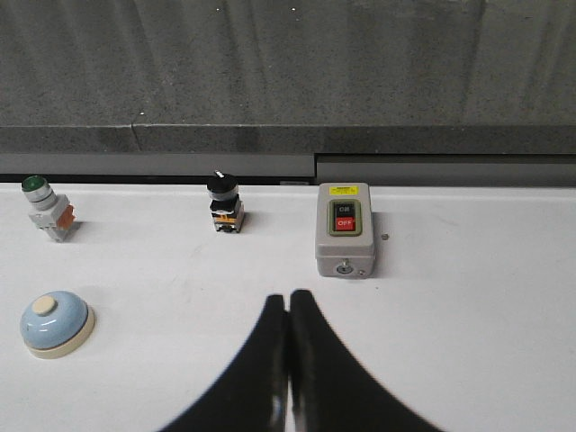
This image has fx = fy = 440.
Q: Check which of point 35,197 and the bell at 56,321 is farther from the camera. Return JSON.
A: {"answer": "point 35,197"}
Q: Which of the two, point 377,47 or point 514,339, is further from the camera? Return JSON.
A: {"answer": "point 377,47"}
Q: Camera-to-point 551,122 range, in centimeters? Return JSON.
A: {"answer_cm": 48.3}
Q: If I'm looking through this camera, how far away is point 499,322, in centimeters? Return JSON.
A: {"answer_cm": 41.2}
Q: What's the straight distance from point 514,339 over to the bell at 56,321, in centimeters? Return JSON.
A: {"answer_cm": 41.5}
